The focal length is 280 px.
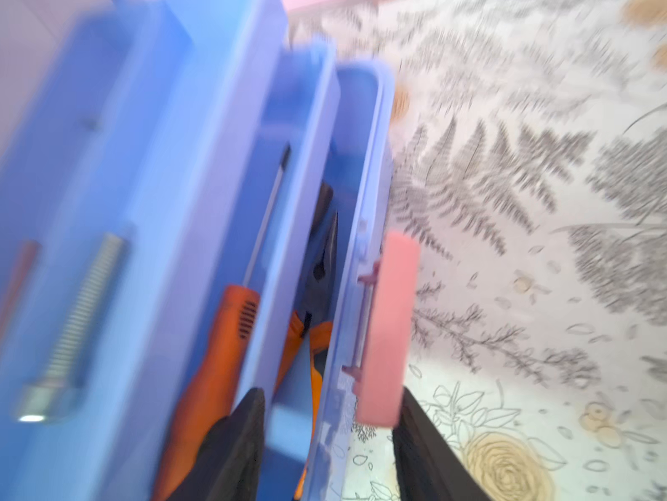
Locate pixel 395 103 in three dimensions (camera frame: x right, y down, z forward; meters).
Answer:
(0.050, -0.113, 0.231)

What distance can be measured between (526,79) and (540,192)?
0.083 metres

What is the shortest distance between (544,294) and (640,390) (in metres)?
0.053

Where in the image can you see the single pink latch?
(387, 330)

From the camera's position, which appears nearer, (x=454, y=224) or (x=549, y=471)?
(x=549, y=471)

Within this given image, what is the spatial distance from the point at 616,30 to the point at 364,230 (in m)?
0.227

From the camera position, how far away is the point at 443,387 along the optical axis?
0.166 metres

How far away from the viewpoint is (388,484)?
0.528ft

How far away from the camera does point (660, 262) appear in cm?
15.1

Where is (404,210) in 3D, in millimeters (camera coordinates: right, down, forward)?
(50, -27, 202)

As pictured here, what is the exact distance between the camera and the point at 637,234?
15.7cm

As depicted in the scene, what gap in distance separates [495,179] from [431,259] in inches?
2.57

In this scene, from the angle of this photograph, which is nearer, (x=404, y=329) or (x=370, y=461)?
(x=404, y=329)

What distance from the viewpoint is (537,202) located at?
17.7cm

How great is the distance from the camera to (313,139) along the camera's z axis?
12.7 cm

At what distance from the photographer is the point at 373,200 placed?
5.15 inches

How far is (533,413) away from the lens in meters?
0.150

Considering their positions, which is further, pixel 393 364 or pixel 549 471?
pixel 549 471
